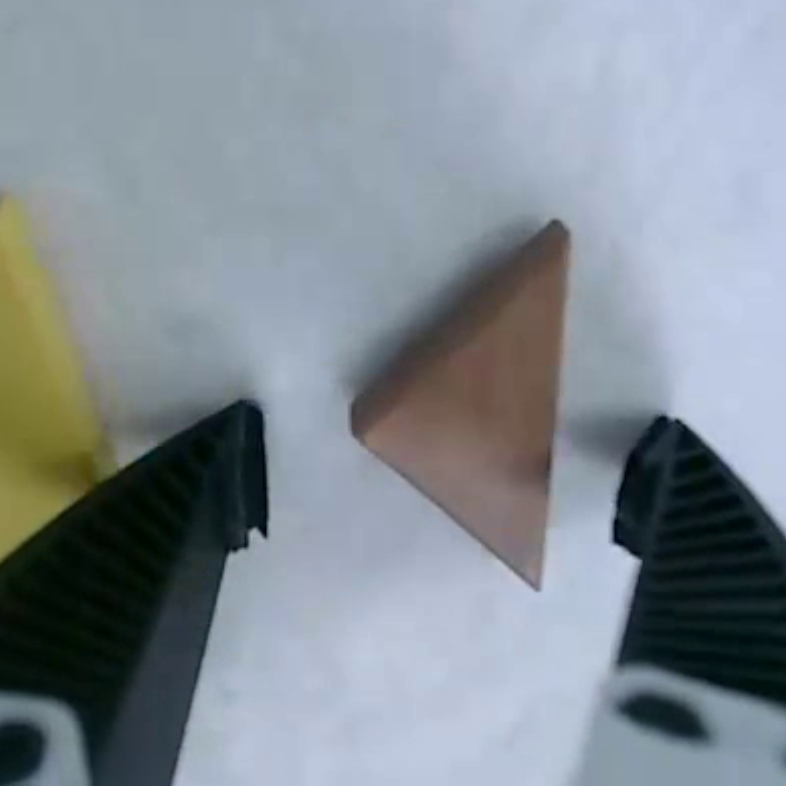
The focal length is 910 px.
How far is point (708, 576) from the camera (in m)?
0.092
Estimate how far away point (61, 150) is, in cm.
10.0
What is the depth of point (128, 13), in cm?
9.6
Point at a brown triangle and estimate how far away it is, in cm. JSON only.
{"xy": [459, 413], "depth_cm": 10.9}
